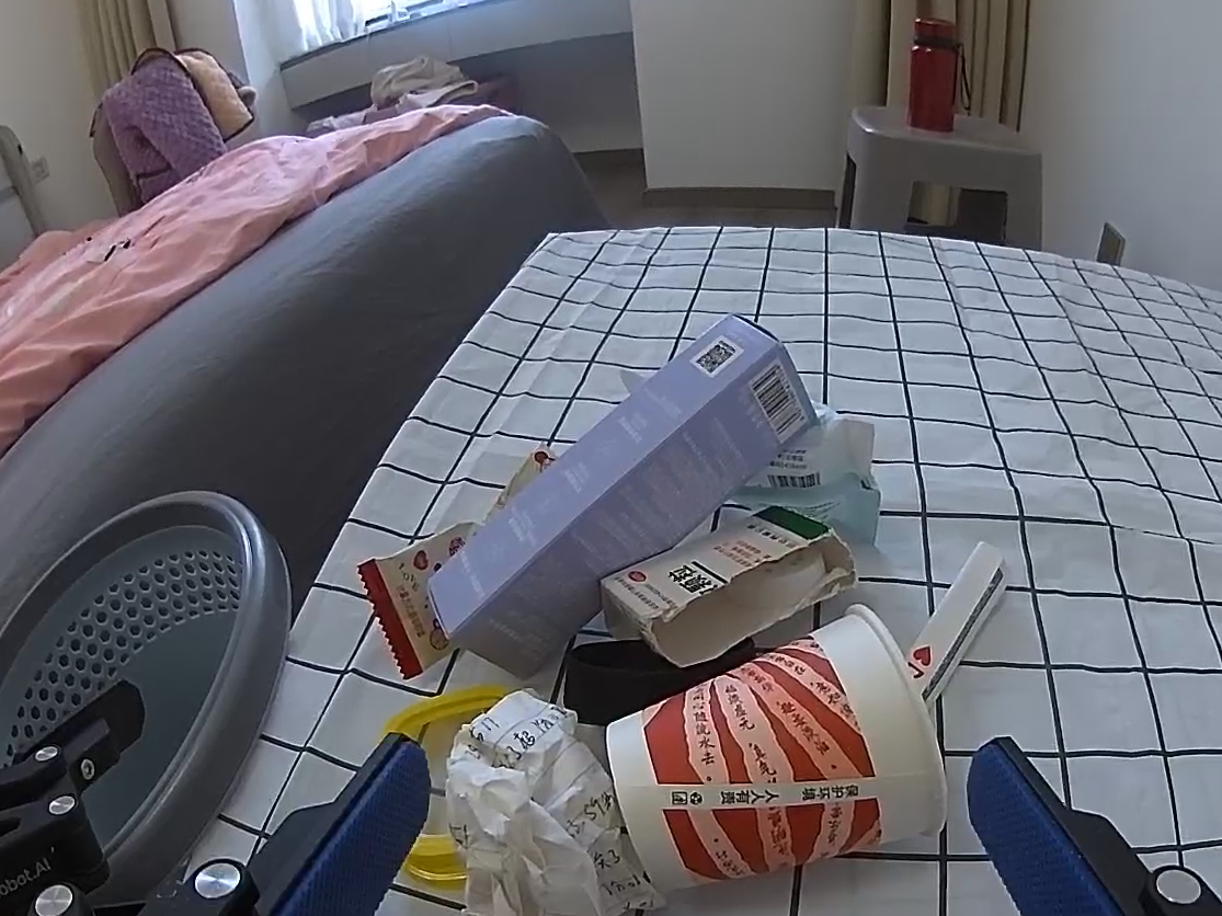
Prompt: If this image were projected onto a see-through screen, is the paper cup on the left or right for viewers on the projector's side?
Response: Right

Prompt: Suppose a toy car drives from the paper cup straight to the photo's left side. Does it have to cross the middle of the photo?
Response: Yes

